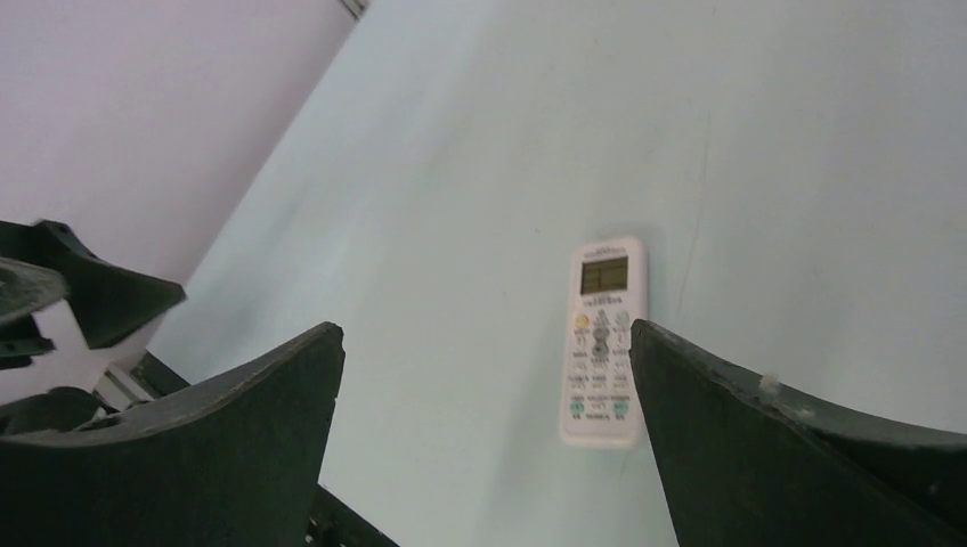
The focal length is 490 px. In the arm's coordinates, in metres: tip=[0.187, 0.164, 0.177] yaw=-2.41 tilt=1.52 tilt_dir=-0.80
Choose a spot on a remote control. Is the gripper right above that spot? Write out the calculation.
Remote control: pixel (602, 421)
Spot straight below the gripper: (654, 458)
Gap right in the image ≈ -0.019 m
Gap up in the image ≈ 0.017 m
Image right, in the arm's axes = (cos(yaw), sin(yaw)) = (cos(-2.41), sin(-2.41)) = (-0.744, -0.668)
Image up, in the arm's axes = (-sin(yaw), cos(yaw)) = (0.668, -0.744)
Move = gap right × image right + gap up × image up = -0.019 × (-0.744, -0.668) + 0.017 × (0.668, -0.744) = (0.025, 0.000) m
New position = tip + move = (0.187, 0.164) + (0.025, 0.000) = (0.212, 0.164) m
Length of the move = √(0.025² + 0.000²) = 0.025 m
Lined up (within 0.02 m)? 0.025 ≥ 0.02, so no
